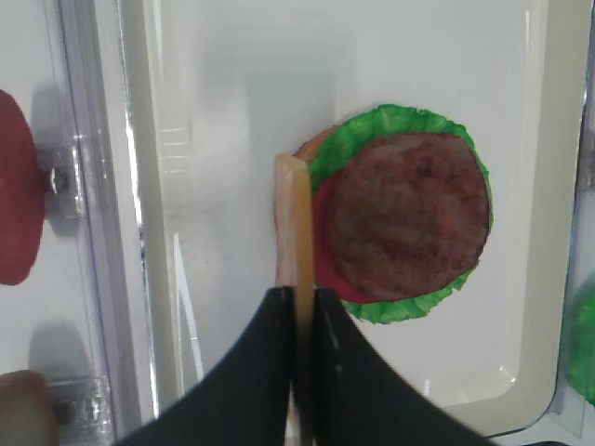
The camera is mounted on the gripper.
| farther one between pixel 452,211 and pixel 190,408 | pixel 452,211 |
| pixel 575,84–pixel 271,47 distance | 18 centimetres |
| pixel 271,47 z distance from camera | 24 centimetres |
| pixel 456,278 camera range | 25 centimetres |
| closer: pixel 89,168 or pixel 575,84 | pixel 89,168 |
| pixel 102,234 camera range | 24 centimetres |
